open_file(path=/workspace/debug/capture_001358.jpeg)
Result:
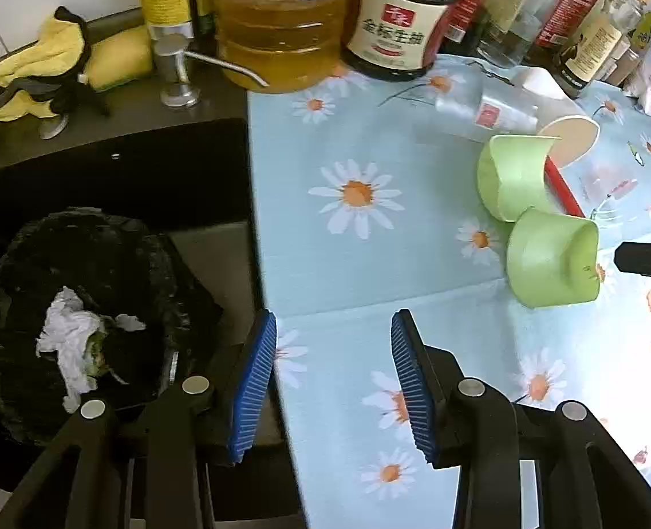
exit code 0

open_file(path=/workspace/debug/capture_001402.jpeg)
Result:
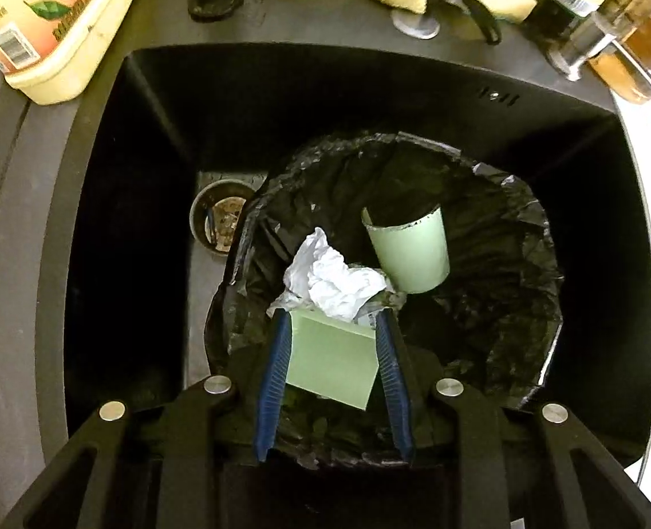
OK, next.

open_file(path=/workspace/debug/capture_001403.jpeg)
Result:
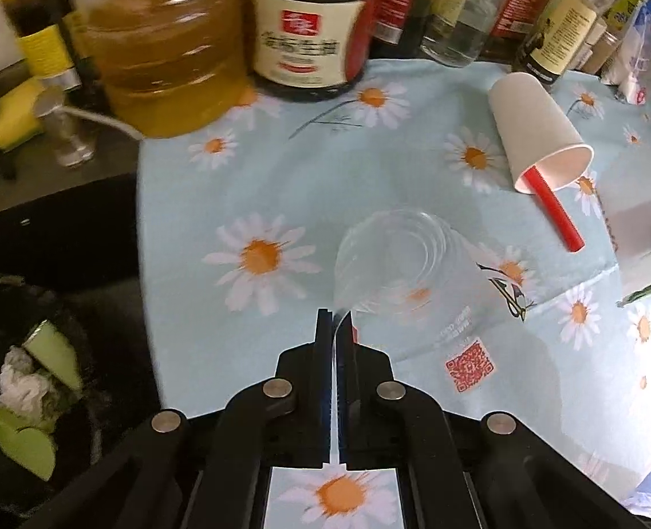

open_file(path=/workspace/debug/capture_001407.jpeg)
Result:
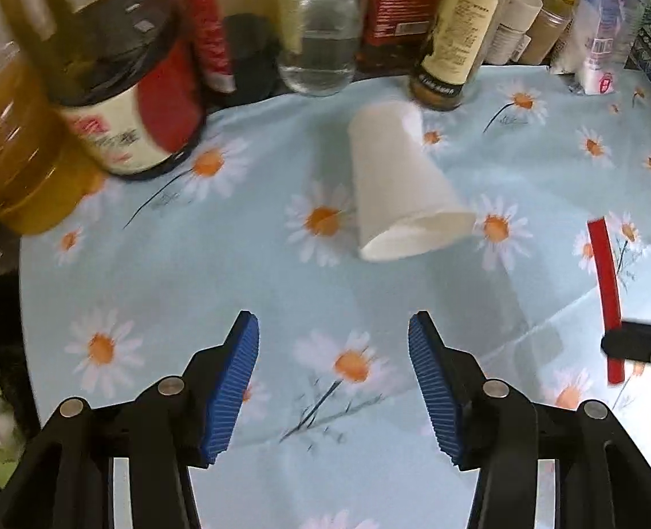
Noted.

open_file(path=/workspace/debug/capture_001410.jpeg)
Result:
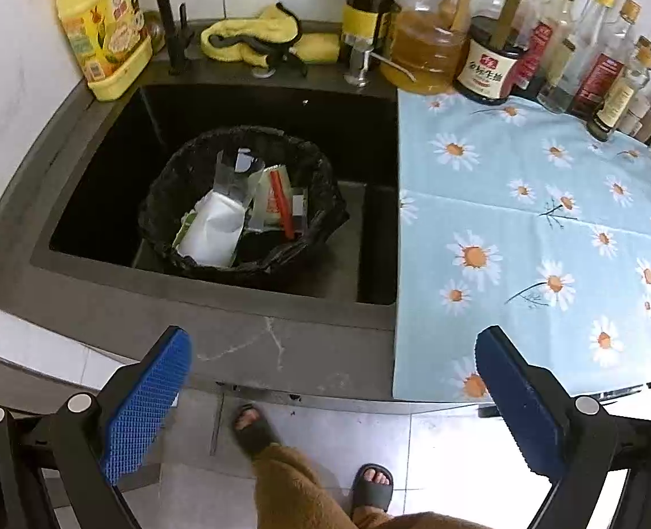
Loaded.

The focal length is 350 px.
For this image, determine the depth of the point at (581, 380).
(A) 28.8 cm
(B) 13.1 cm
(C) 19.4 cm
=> A
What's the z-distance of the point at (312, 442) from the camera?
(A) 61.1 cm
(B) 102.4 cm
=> B
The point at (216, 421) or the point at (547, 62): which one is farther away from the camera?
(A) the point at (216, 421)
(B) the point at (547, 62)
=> A
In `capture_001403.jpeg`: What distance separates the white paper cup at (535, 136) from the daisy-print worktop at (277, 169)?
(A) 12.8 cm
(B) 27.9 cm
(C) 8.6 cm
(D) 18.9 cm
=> D
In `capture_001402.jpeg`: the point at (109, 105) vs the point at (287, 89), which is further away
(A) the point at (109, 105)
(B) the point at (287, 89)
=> B
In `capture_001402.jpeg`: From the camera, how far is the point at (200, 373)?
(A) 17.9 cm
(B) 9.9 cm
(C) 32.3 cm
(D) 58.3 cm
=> C
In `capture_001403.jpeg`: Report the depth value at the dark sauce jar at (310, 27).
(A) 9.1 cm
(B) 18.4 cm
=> B
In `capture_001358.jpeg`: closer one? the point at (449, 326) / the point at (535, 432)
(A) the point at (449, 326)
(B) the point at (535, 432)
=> B
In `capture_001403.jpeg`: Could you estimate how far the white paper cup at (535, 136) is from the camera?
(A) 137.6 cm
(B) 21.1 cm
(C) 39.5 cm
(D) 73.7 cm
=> B
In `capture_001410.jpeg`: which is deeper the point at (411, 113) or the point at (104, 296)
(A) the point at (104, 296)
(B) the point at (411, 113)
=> B
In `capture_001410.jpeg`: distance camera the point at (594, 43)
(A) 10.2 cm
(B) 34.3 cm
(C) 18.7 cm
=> B
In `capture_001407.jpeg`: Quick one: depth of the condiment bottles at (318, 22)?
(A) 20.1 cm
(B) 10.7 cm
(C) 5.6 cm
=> A
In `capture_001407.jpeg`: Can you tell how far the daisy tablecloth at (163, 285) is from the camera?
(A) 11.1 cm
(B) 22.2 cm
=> B
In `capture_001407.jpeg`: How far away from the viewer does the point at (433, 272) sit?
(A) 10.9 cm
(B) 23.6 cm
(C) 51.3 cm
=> B
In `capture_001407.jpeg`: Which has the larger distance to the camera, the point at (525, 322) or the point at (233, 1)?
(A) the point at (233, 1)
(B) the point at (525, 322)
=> B
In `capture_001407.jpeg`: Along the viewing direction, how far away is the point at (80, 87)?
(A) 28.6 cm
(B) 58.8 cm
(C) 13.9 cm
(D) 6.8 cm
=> C
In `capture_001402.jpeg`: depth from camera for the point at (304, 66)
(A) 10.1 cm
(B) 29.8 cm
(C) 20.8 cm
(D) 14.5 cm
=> C
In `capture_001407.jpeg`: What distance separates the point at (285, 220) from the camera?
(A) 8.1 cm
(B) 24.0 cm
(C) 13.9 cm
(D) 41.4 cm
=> B
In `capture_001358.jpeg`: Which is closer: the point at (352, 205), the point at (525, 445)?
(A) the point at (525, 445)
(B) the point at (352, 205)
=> A
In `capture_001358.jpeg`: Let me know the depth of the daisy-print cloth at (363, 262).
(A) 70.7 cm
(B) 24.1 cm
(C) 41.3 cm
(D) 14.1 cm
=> B
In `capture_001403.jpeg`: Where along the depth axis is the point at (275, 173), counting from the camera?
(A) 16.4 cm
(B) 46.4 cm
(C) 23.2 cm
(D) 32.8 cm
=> C
